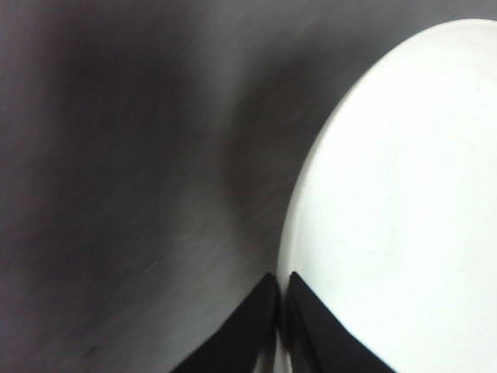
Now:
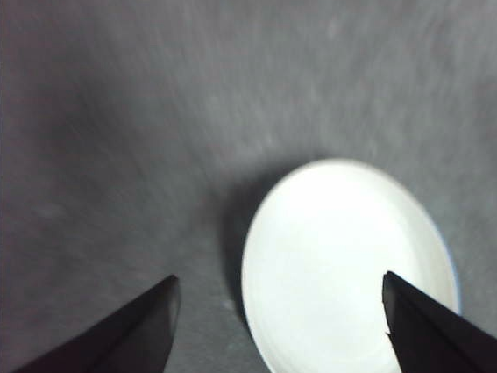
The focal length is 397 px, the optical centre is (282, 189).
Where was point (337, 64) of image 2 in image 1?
out of view
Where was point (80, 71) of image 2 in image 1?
out of view
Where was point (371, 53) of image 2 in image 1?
out of view
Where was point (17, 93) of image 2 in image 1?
out of view
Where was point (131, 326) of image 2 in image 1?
on the gripper
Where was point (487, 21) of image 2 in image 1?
out of view
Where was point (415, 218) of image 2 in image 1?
out of view
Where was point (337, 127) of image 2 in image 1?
out of view
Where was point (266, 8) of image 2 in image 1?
out of view
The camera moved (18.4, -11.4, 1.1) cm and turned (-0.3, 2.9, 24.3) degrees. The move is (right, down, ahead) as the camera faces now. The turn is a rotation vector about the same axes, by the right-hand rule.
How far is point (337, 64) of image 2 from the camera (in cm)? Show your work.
In image 1: out of view, so can't triangulate
Estimated depth ≈ 41.9 cm
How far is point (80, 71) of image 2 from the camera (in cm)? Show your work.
In image 1: out of view, so can't triangulate
Estimated depth ≈ 32.5 cm
